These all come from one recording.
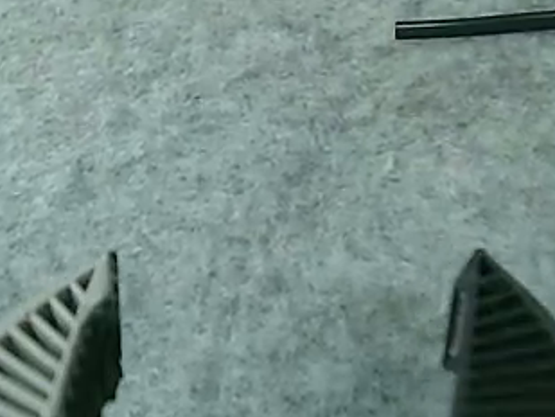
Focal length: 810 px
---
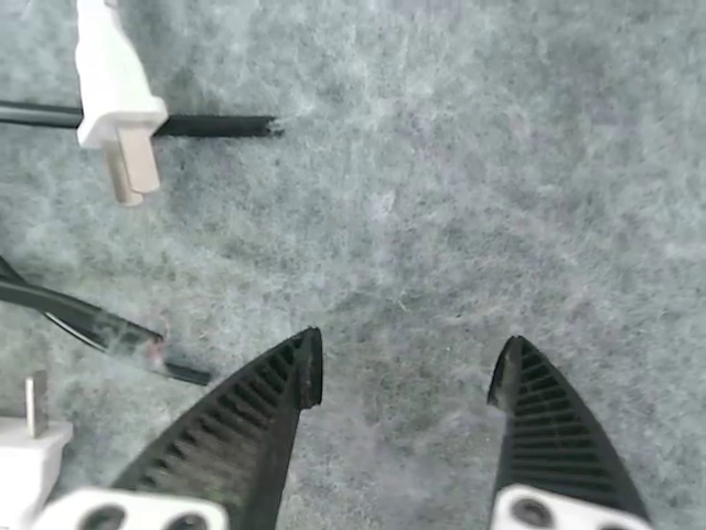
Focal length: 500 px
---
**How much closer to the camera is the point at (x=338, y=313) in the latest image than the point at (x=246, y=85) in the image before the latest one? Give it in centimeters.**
9.8 cm

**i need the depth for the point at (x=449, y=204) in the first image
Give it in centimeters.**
20.7 cm

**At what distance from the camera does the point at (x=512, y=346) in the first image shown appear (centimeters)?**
10.7 cm

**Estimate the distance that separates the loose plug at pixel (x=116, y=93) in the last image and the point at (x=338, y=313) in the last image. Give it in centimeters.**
7.8 cm

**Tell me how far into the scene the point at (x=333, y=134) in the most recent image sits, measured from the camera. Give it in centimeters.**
14.1 cm

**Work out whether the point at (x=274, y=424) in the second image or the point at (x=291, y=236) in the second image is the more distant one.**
the point at (x=291, y=236) in the second image

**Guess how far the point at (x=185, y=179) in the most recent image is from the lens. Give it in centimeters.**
13.4 cm

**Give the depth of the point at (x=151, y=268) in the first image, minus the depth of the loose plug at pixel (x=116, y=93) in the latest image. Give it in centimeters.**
11.1 cm

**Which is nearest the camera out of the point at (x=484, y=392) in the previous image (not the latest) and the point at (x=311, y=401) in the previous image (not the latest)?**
the point at (x=484, y=392) in the previous image (not the latest)

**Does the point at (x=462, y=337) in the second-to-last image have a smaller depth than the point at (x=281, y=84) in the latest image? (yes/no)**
yes

